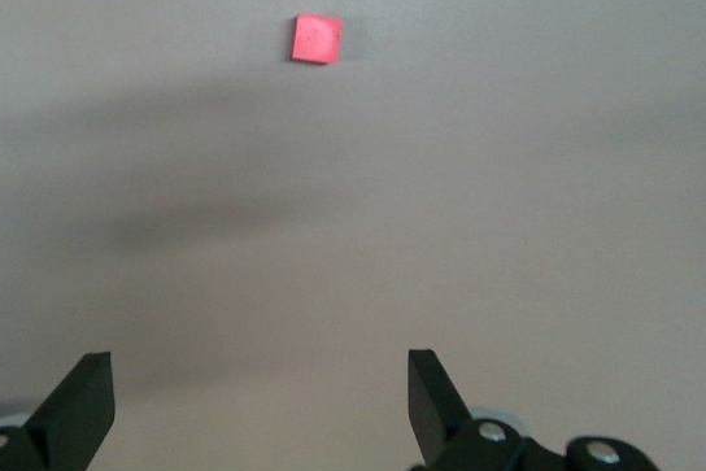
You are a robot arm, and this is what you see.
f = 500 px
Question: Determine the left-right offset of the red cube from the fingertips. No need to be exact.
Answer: It's 0.03 meters right.

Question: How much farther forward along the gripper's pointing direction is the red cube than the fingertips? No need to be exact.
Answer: 0.26 meters more.

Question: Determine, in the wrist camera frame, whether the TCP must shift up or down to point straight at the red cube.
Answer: Shift up, then it points at the red cube.

